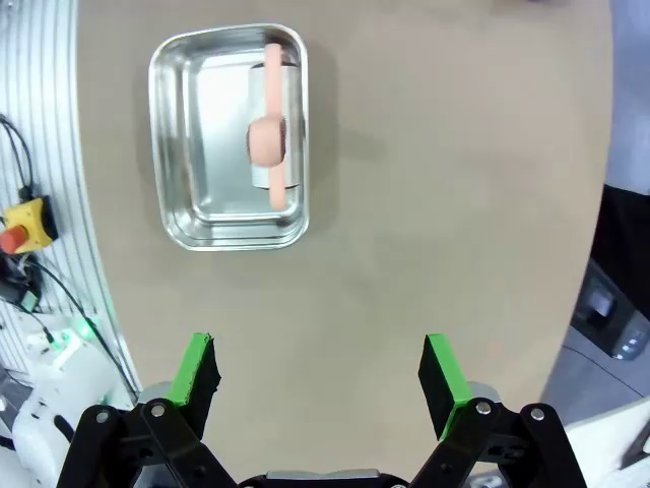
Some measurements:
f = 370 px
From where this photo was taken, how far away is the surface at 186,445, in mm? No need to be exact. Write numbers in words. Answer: Eighty millimetres
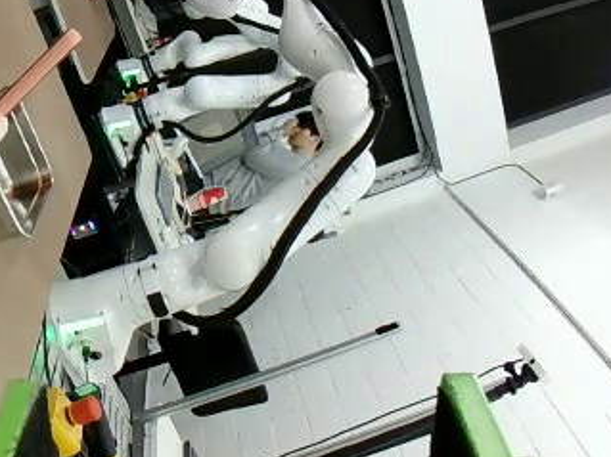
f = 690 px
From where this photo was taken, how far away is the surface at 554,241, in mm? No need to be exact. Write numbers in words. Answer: Four thousand two hundred eighty-four millimetres
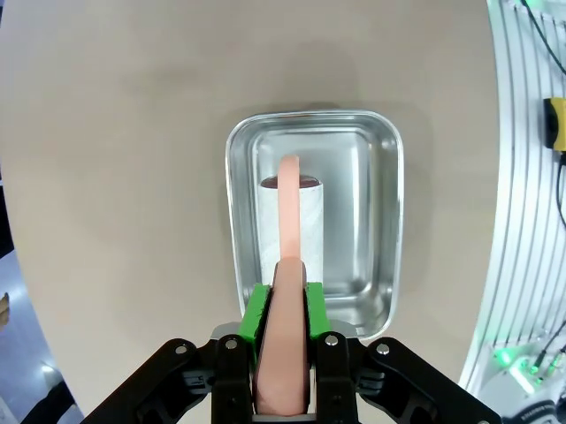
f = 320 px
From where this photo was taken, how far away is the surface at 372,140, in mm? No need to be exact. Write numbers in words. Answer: Two hundred sixty millimetres
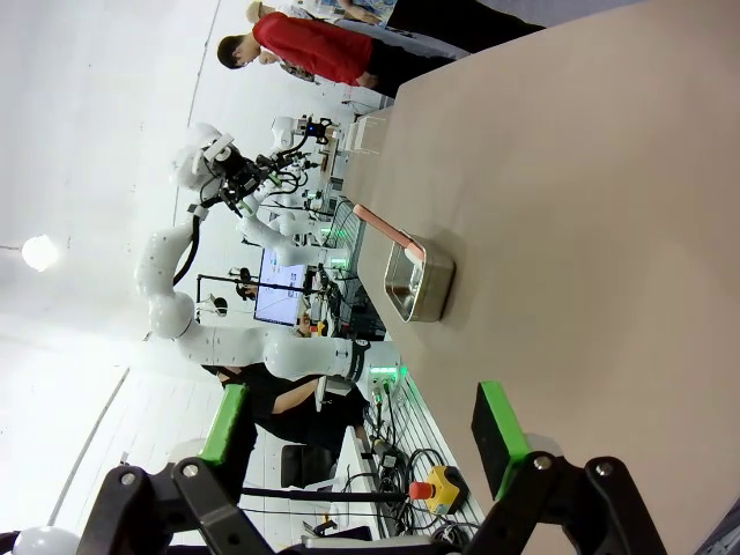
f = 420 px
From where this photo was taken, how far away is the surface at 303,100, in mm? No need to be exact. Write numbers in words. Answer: Three thousand five hundred sixty-three millimetres
